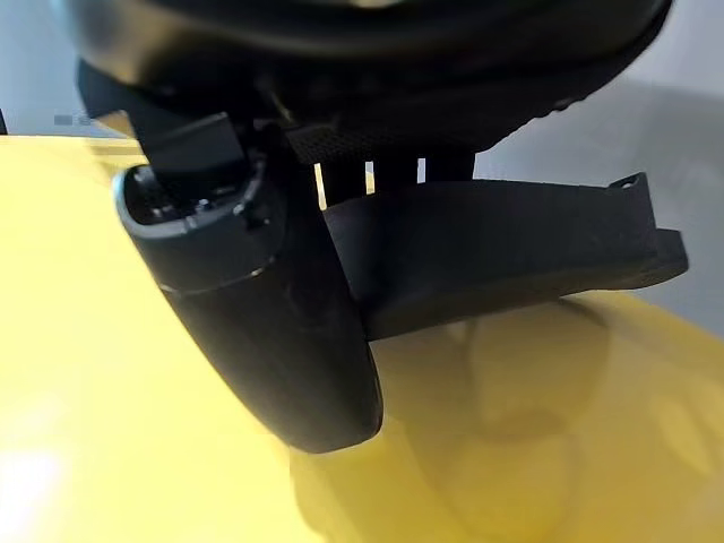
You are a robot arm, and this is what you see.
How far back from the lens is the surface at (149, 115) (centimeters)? 5.1 centimeters
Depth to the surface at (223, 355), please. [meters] 0.064 meters
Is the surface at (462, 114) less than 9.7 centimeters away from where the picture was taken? yes
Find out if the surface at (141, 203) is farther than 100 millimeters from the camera no
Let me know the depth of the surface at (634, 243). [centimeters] 11.9 centimeters
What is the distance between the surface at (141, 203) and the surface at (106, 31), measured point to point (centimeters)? 2.2 centimeters
